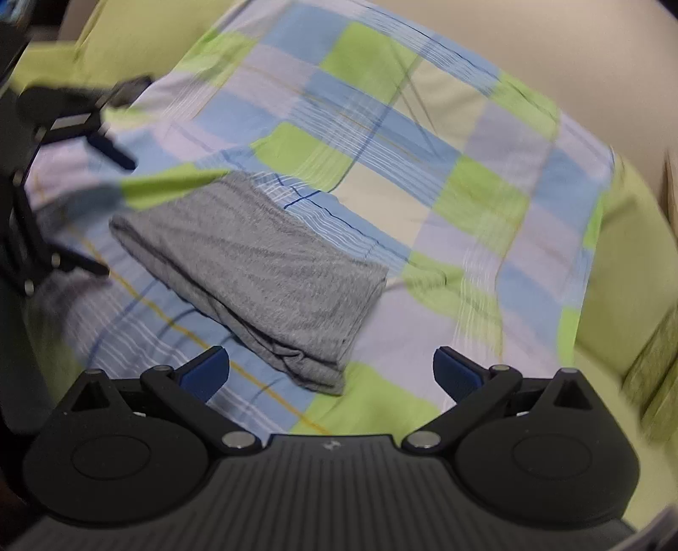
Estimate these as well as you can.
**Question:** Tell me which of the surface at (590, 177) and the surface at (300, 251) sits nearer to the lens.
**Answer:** surface at (300, 251)

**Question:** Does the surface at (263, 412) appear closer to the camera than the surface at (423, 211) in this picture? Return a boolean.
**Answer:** True

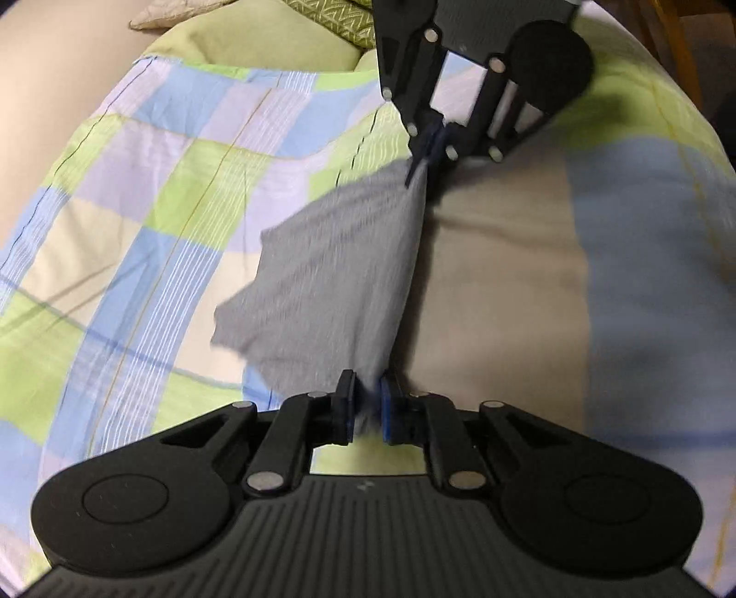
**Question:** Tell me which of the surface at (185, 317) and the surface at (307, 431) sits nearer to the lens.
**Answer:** surface at (307, 431)

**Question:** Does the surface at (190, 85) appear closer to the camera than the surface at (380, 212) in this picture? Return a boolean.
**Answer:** False

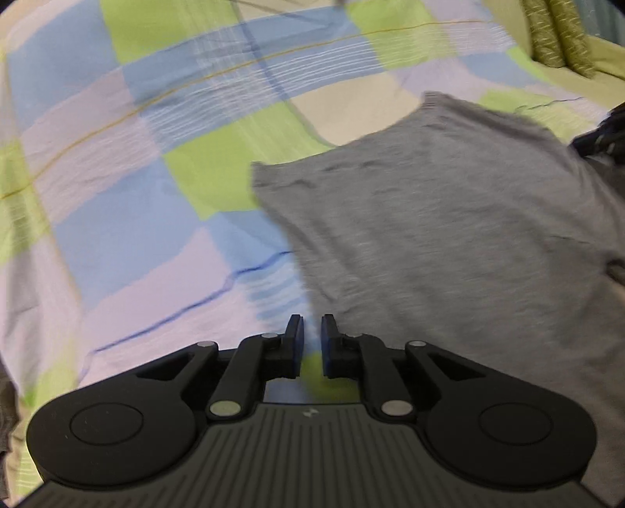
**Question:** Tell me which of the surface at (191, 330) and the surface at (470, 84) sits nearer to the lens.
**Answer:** surface at (191, 330)

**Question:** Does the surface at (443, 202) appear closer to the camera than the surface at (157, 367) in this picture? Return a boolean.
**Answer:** False

